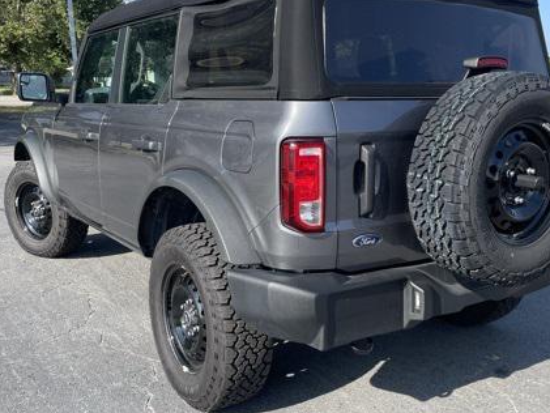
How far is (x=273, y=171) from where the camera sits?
247cm

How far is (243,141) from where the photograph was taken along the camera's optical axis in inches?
104

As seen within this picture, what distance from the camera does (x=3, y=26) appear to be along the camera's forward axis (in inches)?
1028

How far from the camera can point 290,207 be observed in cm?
247

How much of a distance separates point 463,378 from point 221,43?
2.13m

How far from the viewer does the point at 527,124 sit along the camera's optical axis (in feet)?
8.47

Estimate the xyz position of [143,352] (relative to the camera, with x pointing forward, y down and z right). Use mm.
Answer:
(3658, 846, -763)

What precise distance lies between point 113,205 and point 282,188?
6.04 ft

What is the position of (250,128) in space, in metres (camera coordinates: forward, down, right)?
(2.61, -0.33, -0.10)

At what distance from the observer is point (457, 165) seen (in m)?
2.35

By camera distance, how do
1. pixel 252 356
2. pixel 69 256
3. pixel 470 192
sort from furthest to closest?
pixel 69 256
pixel 252 356
pixel 470 192

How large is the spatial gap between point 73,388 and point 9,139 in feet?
47.5

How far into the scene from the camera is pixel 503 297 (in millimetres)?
2799

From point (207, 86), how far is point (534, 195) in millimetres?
1636

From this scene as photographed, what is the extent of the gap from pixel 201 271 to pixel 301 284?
548mm

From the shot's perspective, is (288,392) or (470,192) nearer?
(470,192)

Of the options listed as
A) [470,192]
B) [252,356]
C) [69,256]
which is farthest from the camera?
[69,256]

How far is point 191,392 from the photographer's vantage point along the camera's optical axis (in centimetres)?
296

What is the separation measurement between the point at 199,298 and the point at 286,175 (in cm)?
88

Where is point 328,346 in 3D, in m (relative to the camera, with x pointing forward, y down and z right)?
(2.46, 0.56, 0.21)

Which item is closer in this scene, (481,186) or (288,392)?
(481,186)

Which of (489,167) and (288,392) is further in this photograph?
(288,392)

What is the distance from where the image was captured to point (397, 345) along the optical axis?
367 cm
